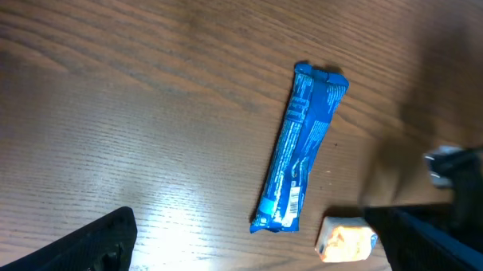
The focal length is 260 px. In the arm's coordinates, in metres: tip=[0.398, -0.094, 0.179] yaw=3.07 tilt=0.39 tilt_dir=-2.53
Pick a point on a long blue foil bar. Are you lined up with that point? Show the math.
Long blue foil bar: pixel (321, 86)
Where the gripper would land: (200, 127)
Gap right in the picture ≈ 0.121 m
Gap up in the picture ≈ 0.043 m
Picture right, in the arm's axes = (cos(yaw), sin(yaw)) = (cos(3.07), sin(3.07)) = (-0.997, 0.072)
Picture up, in the arm's axes = (-sin(yaw), cos(yaw)) = (-0.072, -0.997)
Move = gap right × picture right + gap up × picture up = 0.121 × (-0.997, 0.072) + 0.043 × (-0.072, -0.997) = (-0.124, -0.034) m
Goal = tip + move = (0.398, -0.094) + (-0.124, -0.034) = (0.274, -0.128) m
Distance to move = √((-0.124)² + (-0.034)²) = 0.129 m
Lined up (within 0.02 m)? 0.129 ≥ 0.02, so no
